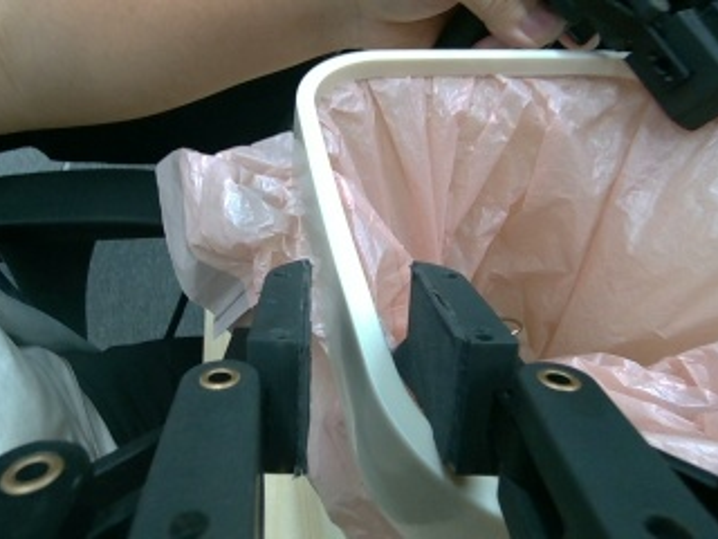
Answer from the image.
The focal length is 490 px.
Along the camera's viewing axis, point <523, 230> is 23.7 cm out.
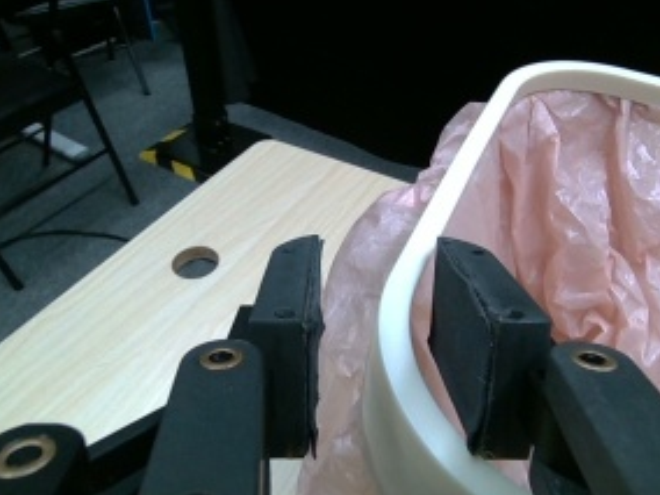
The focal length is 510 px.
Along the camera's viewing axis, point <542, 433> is 6.6 cm out.
